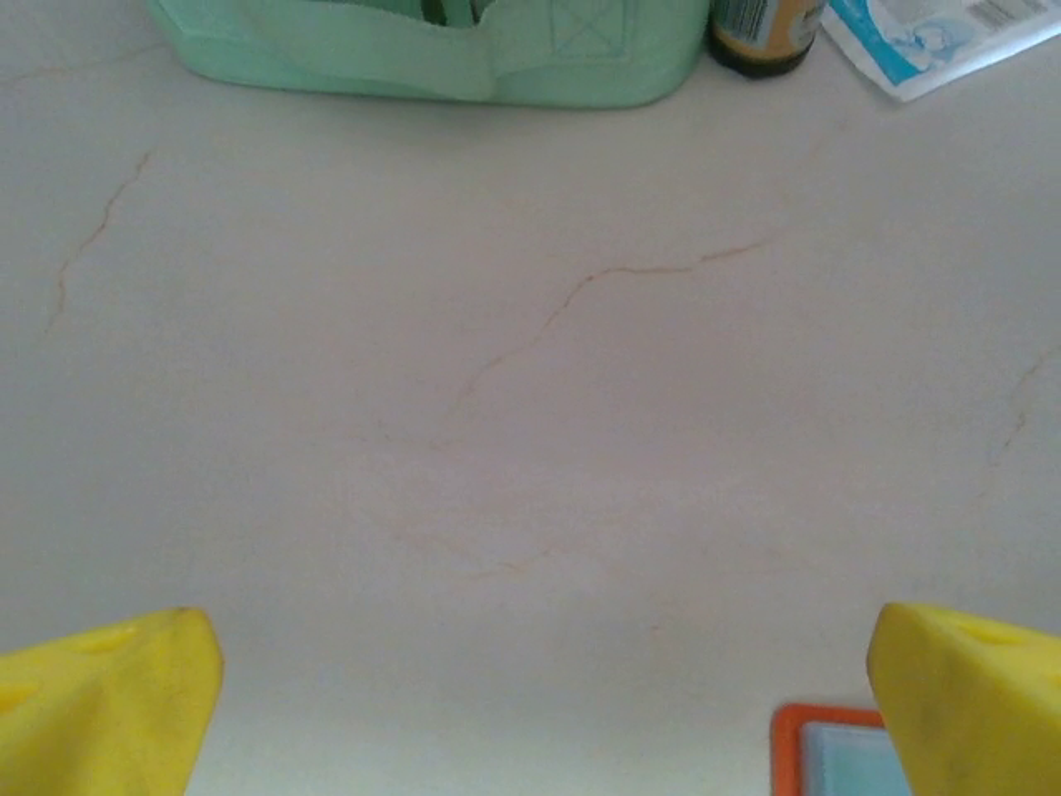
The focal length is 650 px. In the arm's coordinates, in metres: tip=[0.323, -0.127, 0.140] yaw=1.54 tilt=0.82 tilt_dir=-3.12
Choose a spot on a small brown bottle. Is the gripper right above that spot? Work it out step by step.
Small brown bottle: at (756, 37)
Where the gripper would land: (562, 643)
Gap right in the image: about 0.082 m
Gap up in the image: about 0.223 m
Image right, in the arm's axes = (cos(yaw), sin(yaw)) = (cos(1.54), sin(1.54)) = (0.031, 1.000)
Image up, in the arm's axes = (-sin(yaw), cos(yaw)) = (-1.000, 0.031)
Move = gap right * image right + gap up * image up = 0.082 * (0.031, 1.000) + 0.223 * (-1.000, 0.031) = (-0.220, 0.089) m
New position = tip + move = (0.323, -0.127) + (-0.220, 0.089) = (0.103, -0.038) m
Length of the move = sqrt((-0.220)^2 + 0.089^2) = 0.237 m
Lined up (within 0.02 m)? 0.237 >= 0.02, so no
